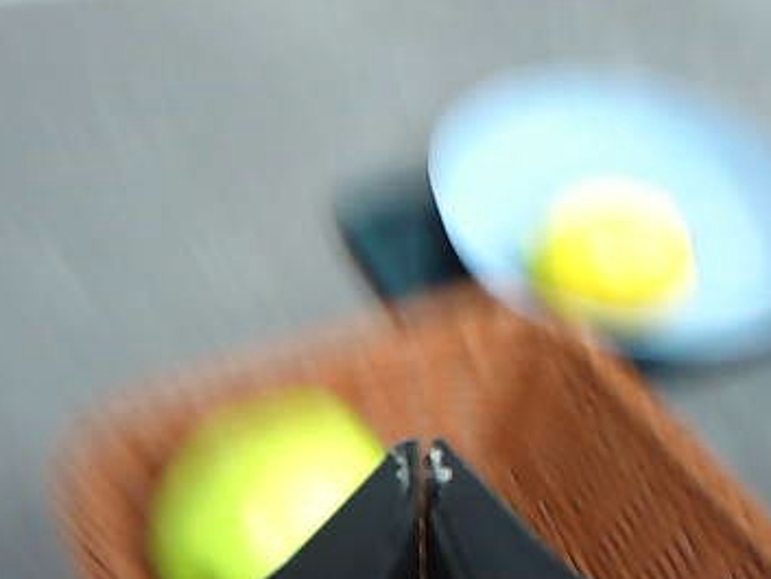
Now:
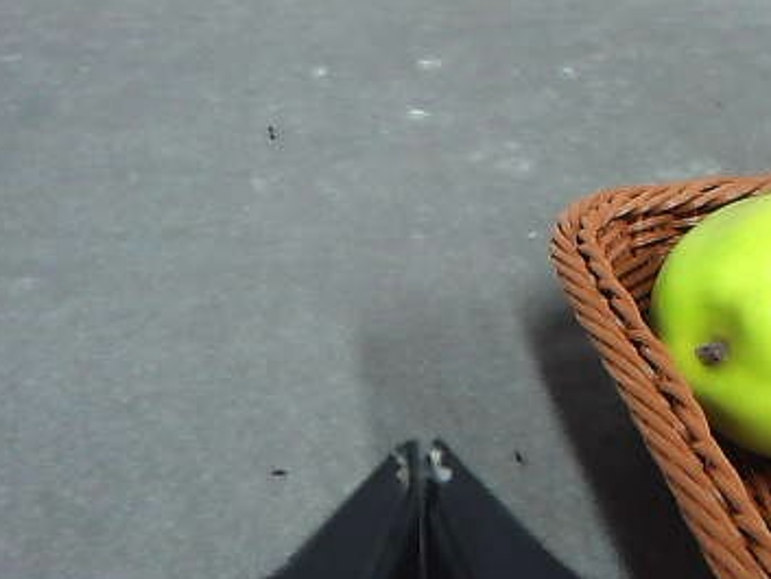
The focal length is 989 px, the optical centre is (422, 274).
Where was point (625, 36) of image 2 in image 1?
[172, 75]
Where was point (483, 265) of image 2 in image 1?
[14, 421]
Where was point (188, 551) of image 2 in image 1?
out of view
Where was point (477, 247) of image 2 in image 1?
[7, 397]
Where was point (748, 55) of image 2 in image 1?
[291, 96]
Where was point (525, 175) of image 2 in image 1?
[61, 287]
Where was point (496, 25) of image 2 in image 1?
[33, 65]
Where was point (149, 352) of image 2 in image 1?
out of view
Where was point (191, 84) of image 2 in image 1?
out of view
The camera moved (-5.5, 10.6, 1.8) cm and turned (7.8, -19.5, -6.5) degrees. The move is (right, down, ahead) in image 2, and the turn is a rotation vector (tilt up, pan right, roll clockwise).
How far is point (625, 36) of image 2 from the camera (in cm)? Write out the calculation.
In image 1: (172, 75)
Lens distortion: small
Without the rotation = (172, 75) rotated by (-7.8, 19.5, 6.5) degrees = (531, 209)
Disparity in y = 209 - 36 = 173 px
Pixels from centre = 209 - 274 = -65 px
Depth = (focal length · move down - pixels from centre · move ahead) / disparity = (989 · 10.6 - (-65) · 1.8) / 173 = (10483.4 - (-117)) / 173 = 10600.4 / 173 = 61.3 cm
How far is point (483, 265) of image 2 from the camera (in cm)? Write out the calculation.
In image 1: (14, 421)
Lens distortion: small
Without the rotation = (14, 421) rotated by (-7.8, 19.5, 6.5) degrees = (346, 519)
Disparity in y = 519 - 265 = 254 px
Pixels from centre = 519 - 274 = 245 px
Depth = (focal length · move down - pixels from centre · move ahead) / disparity = (989 · 10.6 - 245 · 1.8) / 254 = (10483.4 - 441) / 254 = 10042.4 / 254 = 39.5 cm
